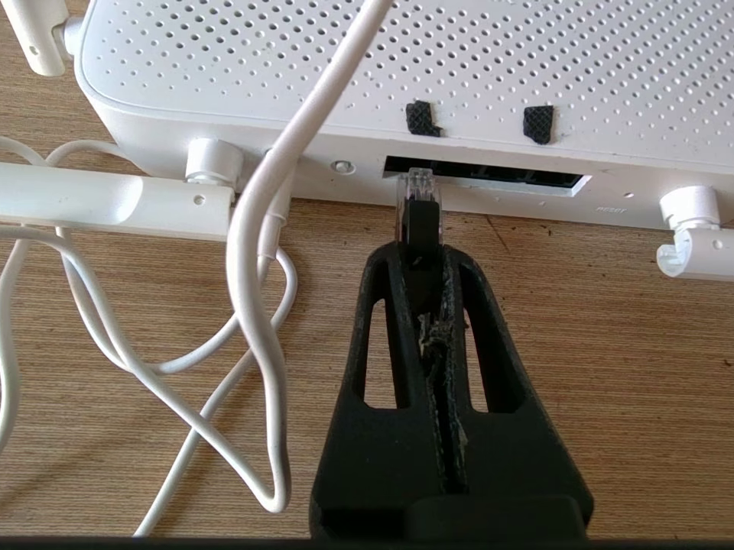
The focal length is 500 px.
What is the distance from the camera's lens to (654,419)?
0.144 metres

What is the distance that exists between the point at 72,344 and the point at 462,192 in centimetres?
12.2

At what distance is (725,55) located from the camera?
0.149m

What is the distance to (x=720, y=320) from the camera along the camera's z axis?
0.157 meters

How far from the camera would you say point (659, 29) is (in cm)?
15.0

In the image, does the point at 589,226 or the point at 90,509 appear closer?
the point at 90,509

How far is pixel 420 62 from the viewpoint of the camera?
0.457 feet

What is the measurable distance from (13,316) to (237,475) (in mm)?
79

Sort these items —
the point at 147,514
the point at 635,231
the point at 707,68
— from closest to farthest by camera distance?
the point at 147,514 → the point at 707,68 → the point at 635,231

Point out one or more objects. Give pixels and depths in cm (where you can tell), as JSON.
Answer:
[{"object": "router", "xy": [446, 85], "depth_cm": 13.7}, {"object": "cable", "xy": [420, 222]}]

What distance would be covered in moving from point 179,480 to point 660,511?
13.0 cm

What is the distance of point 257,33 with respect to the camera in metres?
0.138

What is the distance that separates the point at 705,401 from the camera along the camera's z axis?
147 mm

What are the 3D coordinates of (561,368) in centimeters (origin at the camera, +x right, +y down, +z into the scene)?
(5.8, 2.8, 14.8)

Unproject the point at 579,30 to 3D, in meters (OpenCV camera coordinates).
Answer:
(0.063, -0.073, 0.148)

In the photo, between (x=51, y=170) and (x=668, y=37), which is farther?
(x=668, y=37)

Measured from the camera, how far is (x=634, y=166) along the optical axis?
0.137 metres
